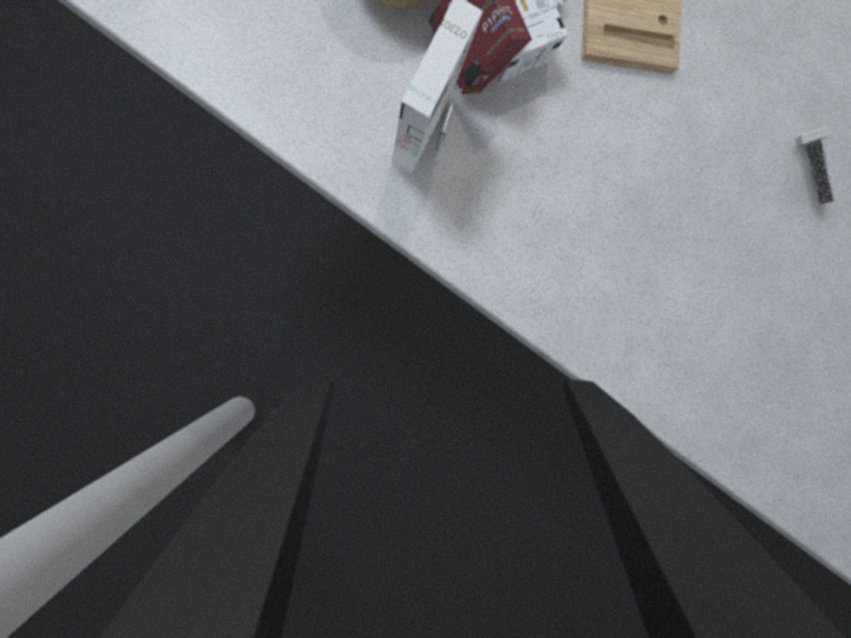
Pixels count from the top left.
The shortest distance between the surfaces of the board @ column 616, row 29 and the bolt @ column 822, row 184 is 6.8 inches.
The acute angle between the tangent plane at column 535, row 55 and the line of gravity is 1 deg.
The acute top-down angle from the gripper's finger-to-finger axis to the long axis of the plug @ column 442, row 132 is 72 deg.
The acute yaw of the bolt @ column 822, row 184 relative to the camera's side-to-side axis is 74 deg.
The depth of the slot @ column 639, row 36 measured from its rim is 0.3 inches.
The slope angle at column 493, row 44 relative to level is 63 deg.
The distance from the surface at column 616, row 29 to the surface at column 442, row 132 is 9.3 inches.
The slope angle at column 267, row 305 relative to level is 0 deg.
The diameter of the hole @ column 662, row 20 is 0.5 inches.
